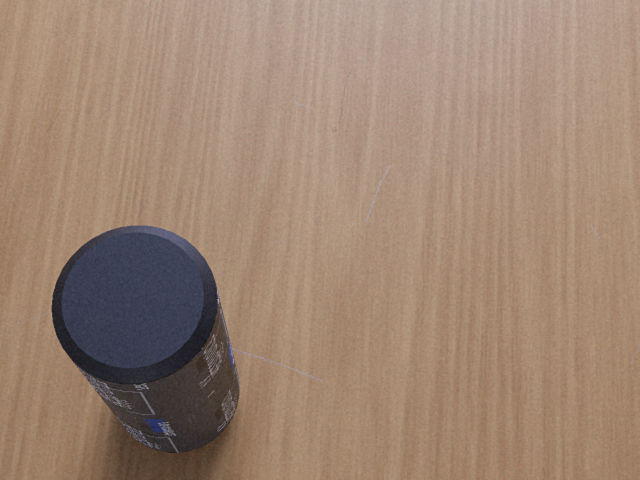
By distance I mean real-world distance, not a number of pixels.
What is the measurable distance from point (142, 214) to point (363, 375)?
123mm

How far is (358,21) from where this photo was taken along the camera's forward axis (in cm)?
55.3

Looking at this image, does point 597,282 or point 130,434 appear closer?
point 130,434

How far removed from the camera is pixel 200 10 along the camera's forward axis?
554 millimetres

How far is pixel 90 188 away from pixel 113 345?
17.7cm

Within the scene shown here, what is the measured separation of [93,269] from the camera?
1.204ft

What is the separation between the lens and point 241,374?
49.2 centimetres

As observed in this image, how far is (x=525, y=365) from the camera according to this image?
49.5 cm

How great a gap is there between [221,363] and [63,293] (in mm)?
68

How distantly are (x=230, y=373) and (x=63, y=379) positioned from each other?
0.09m

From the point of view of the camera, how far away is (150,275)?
1.202ft

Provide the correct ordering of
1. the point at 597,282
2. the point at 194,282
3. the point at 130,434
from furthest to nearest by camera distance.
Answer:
the point at 597,282 → the point at 130,434 → the point at 194,282

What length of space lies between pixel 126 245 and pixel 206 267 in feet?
0.09

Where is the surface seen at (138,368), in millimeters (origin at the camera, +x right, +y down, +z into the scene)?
(-56, 40, 356)

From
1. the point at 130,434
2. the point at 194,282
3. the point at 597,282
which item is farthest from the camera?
the point at 597,282

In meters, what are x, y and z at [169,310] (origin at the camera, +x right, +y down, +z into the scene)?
(-0.047, 0.022, 0.362)

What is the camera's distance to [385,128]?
1.750 ft

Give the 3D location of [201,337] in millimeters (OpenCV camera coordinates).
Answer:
(-37, 31, 362)

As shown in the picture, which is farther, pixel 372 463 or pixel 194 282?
pixel 372 463

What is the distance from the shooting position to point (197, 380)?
1.265 ft

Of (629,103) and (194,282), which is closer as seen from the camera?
(194,282)

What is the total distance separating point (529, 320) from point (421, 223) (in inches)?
2.54

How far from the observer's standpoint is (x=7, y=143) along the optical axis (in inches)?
20.82
